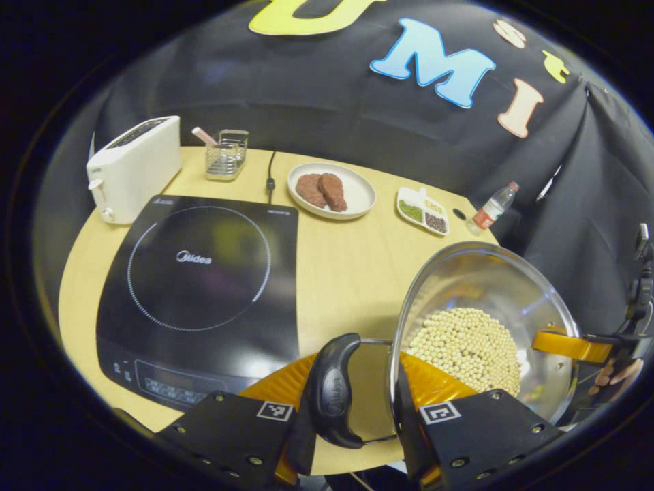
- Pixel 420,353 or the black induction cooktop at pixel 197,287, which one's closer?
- Pixel 420,353
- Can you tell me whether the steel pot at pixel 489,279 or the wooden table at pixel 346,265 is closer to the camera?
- The steel pot
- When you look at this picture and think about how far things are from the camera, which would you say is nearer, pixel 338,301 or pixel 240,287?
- Pixel 240,287
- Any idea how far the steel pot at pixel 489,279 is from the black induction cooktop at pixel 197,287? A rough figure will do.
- 340 mm
